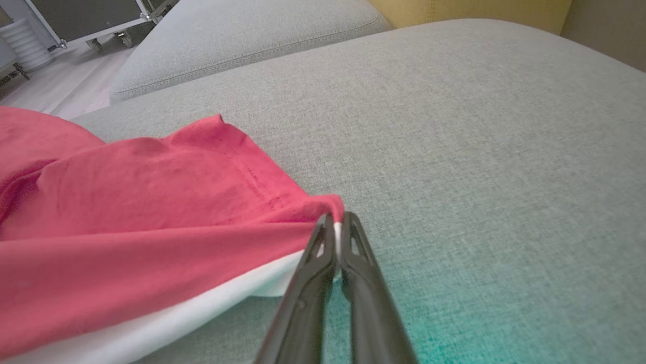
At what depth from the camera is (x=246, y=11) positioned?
1.875 feet

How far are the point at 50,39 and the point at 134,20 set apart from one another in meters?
1.31

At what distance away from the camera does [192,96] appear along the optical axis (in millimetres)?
276

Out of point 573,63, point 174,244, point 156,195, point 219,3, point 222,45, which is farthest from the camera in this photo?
point 219,3

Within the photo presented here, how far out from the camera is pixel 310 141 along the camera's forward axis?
18.4cm

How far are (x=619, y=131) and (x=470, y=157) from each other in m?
0.09

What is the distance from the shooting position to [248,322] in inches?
4.31

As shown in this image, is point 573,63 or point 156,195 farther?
point 573,63

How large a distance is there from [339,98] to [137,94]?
0.44 meters

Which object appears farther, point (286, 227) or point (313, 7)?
point (313, 7)

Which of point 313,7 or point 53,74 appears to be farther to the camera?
point 53,74

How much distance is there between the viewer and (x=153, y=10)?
85.69 inches

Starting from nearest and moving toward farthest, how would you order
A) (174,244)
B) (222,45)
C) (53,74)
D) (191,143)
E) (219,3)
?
(174,244) < (191,143) < (222,45) < (219,3) < (53,74)

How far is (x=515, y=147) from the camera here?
15.1 centimetres

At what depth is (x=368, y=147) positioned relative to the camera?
0.17 metres

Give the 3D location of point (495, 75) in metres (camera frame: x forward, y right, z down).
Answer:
(0.212, 0.136, -0.084)

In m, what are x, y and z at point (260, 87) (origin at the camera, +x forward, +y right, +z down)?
(0.262, -0.057, -0.088)

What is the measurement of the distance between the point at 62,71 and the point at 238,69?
2740 mm

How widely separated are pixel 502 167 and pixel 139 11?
105.06 inches

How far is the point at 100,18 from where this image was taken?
2.02 metres

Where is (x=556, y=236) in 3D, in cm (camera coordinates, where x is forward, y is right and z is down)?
(11.0, 10.1, 2.3)

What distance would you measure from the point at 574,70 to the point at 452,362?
248 millimetres

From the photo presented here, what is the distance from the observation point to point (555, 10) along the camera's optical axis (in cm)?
47.0
